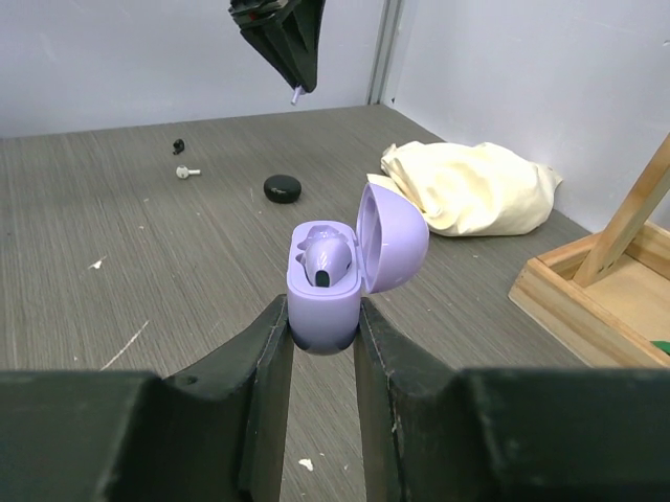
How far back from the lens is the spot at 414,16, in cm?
79.1 cm

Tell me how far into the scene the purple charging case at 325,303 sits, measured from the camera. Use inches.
4.1 in

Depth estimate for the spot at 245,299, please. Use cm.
39.1 cm

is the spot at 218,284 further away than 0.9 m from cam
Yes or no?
no

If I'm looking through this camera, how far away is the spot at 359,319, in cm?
11.8 cm

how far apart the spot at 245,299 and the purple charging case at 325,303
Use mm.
299 mm

